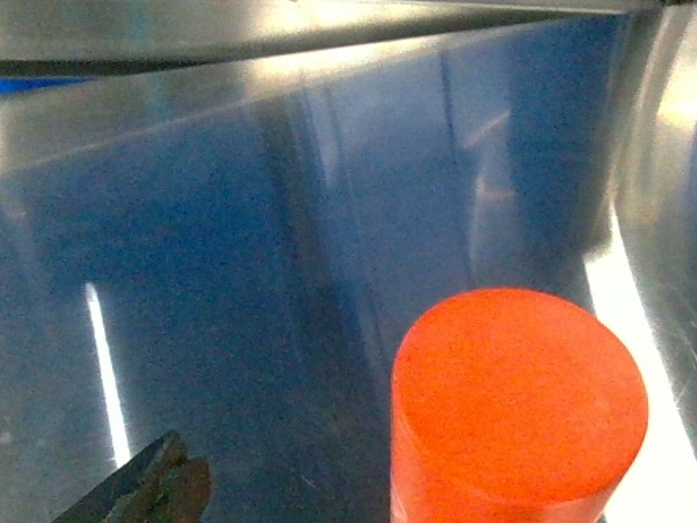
Of the orange capacitor at (517, 452) and the surface at (76, 79), the camera is farther from the surface at (76, 79).
The camera is separated from the surface at (124, 476) by 8.7 centimeters.
Of the surface at (588, 416) and the surface at (154, 507), the one sitting further away is the surface at (588, 416).
The camera depth at the surface at (511, 359) is 11.6 centimeters.
